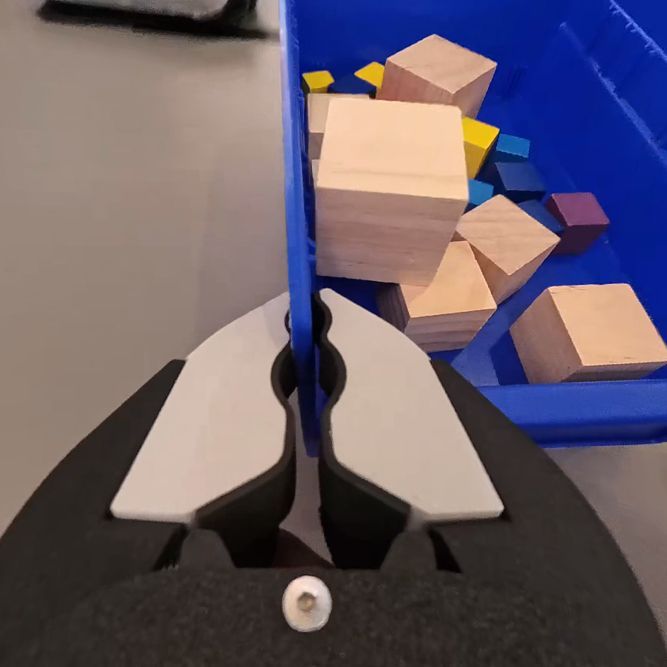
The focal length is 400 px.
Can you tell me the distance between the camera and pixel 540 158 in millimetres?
288

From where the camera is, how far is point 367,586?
0.169 ft

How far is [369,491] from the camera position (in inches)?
2.65

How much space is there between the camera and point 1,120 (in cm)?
29.8

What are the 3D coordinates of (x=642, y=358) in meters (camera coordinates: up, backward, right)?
(-0.010, -0.170, 0.123)

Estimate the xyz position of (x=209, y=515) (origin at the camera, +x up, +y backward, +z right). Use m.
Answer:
(-0.028, -0.063, -0.020)

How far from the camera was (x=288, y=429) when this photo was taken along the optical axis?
77 millimetres

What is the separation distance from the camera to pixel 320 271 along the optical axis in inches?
6.78

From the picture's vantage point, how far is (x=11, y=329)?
0.705 feet

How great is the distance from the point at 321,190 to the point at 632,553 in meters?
0.209

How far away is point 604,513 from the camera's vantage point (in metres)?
0.198

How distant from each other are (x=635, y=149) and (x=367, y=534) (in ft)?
0.882

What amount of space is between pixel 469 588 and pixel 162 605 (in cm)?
3.8

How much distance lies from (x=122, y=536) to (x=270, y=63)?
0.416 meters

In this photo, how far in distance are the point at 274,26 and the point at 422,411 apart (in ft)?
1.516

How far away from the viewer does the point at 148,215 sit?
0.866 feet

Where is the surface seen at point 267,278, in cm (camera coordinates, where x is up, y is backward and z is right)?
(3.4, -24.7, -4.2)
